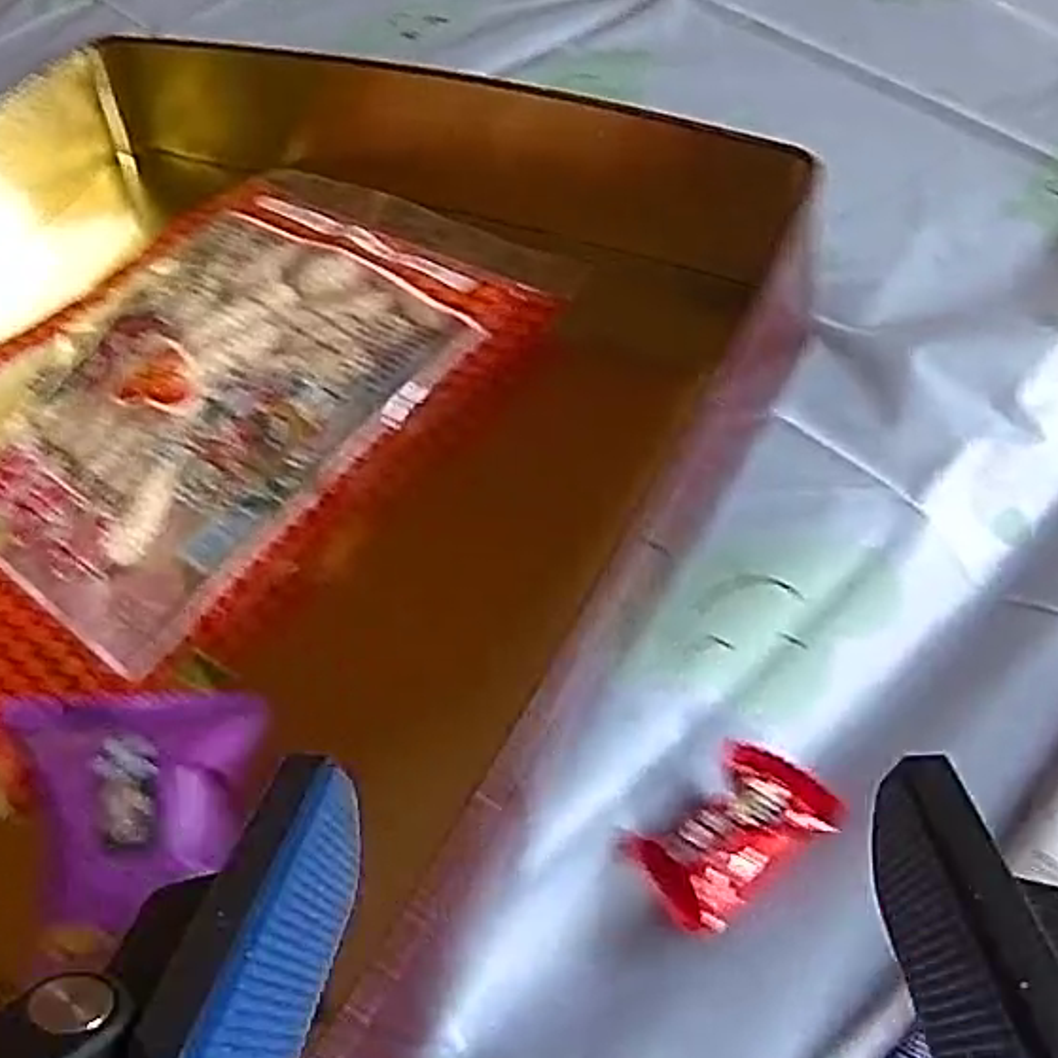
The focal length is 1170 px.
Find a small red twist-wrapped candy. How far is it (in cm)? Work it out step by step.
Position in the image: (706, 865)
Edge pixels: (657, 895), (804, 769)
Apparent span = √((804 - 657)² + (895 - 769)²) = 194 px
Physical span ≈ 4.0 cm
Distance = focal length · physical span / apparent span = 1170 · 4.0 / 194 = 24.1 cm
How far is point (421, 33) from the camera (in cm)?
46.0
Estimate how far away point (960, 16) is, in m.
0.457
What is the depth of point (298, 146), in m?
0.379
